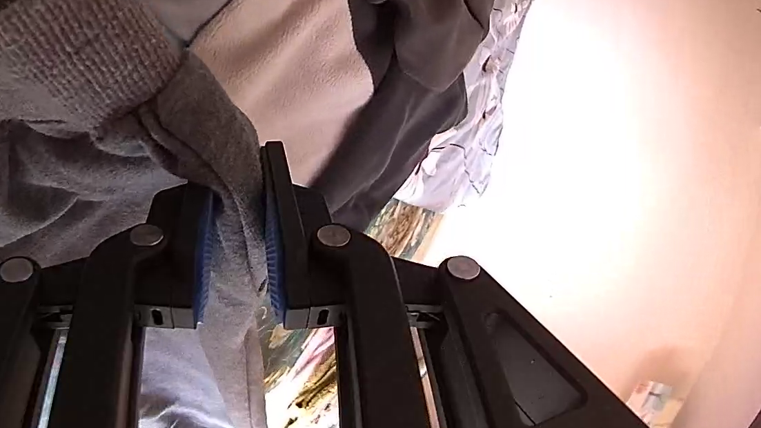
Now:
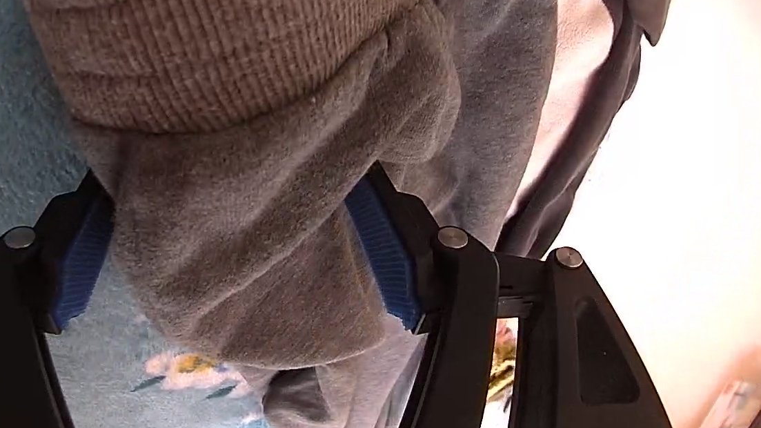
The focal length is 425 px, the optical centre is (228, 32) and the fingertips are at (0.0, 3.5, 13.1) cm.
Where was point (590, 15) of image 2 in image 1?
[336, 63]
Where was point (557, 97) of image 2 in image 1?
[302, 133]
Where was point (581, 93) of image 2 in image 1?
[340, 129]
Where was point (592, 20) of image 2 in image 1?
[339, 68]
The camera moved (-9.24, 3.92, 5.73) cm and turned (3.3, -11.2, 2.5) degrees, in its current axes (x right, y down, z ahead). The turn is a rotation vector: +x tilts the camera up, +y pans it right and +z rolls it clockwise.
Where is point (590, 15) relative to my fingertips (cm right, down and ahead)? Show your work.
In image 1: (336, 63)
Lens distortion: too large to triangulate
Depth by eye: about 18.4 cm
Right of the camera: about 21.5 cm
Down from the camera: about -1.0 cm
Offset = (right, down, depth) - fingertips = (21.5, -1.0, 18.4) - (0.0, 3.5, 13.1) = (21.5, -4.5, 5.3) cm
Between the fingers? no
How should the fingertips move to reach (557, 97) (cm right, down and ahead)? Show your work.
In image 1: (302, 133)
Lens distortion: too large to triangulate
Depth by eye: about 20.3 cm
Right of the camera: about 20.4 cm
Down from the camera: about 4.0 cm
Offset = (right, down, depth) - fingertips = (20.4, 4.0, 20.3) - (0.0, 3.5, 13.1) = (20.4, 0.5, 7.2) cm
Between the fingers? no
